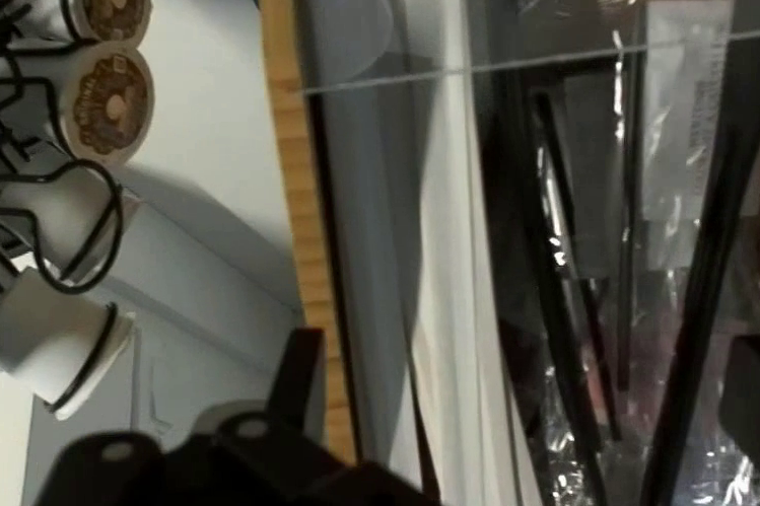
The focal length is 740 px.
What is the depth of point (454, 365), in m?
0.235
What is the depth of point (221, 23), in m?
0.578
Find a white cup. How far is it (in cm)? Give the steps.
Position in the image: (37, 335)
Opposite edges: (4, 293), (104, 374)
Span in pixels = sqrt((104 - 4)^2 + (374 - 293)^2) = 129 px
Physical span: about 4.5 cm
Distance from the camera = focal length * physical span / span in pixels = 740 * 4.5 / 129 = 25.8 cm
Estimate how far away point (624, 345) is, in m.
0.246
